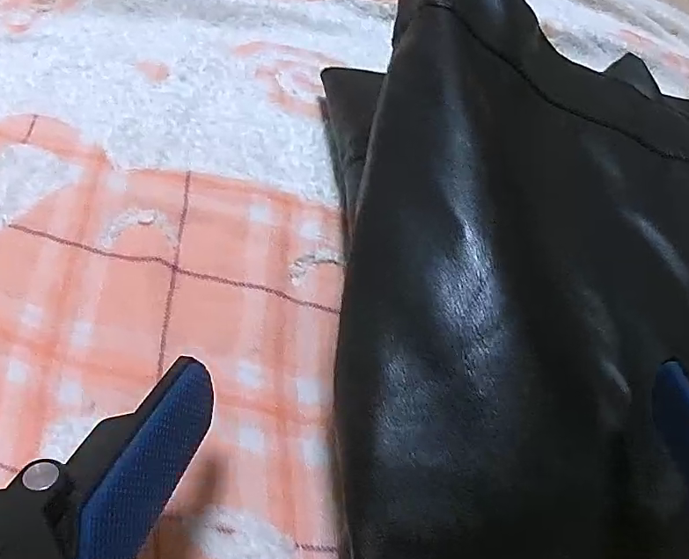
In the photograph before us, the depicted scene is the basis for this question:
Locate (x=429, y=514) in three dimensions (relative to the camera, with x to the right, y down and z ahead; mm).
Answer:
(17, 53, 111)

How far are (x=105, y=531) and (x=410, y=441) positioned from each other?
2.77 inches

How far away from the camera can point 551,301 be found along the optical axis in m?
0.140

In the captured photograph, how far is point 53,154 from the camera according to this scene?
0.618 feet

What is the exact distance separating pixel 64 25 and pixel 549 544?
29.6cm

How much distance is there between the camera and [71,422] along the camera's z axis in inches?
5.45

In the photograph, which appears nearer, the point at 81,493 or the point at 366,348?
the point at 81,493

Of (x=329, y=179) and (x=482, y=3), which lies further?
(x=329, y=179)

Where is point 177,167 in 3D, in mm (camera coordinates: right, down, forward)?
(-65, -41, 199)

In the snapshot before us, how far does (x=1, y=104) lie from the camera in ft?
0.642

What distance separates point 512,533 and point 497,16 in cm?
17.2

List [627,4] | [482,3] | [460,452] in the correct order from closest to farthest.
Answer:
[460,452], [482,3], [627,4]

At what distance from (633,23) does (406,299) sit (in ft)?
1.462

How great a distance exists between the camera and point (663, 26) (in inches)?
17.30

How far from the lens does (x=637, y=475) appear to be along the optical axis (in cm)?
12.1

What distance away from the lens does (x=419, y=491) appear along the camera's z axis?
0.113 m

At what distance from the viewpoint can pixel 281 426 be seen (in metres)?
0.155

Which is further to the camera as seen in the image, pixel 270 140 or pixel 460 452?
pixel 270 140

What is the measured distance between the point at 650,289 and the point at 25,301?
206 mm

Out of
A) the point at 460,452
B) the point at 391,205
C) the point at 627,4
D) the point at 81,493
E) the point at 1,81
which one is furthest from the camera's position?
the point at 627,4

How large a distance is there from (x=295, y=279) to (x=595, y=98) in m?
0.144

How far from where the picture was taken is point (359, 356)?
5.13 inches

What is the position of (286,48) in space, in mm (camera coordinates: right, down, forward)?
(-32, -116, 258)
